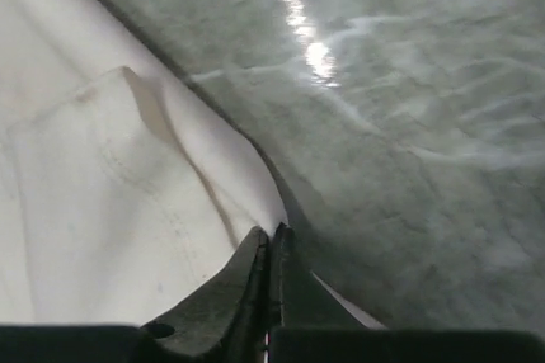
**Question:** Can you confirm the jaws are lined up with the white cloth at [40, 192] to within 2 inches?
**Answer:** No.

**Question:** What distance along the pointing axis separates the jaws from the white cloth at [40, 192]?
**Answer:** Around 20 millimetres.

